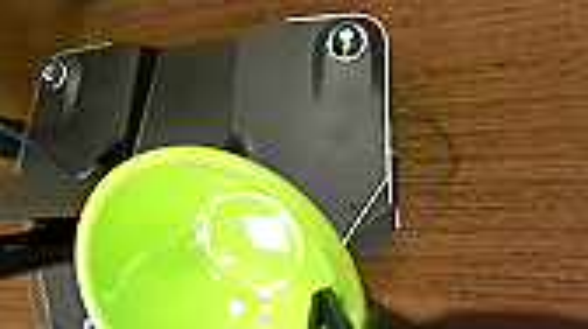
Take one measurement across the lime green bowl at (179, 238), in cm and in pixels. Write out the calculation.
Physical size: about 10.2 cm
Edges: (78, 238), (337, 238)
Size in pixels = 337 - 78 = 259 px
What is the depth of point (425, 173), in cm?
55.2
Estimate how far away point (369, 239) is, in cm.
44.3
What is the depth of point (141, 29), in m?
0.72
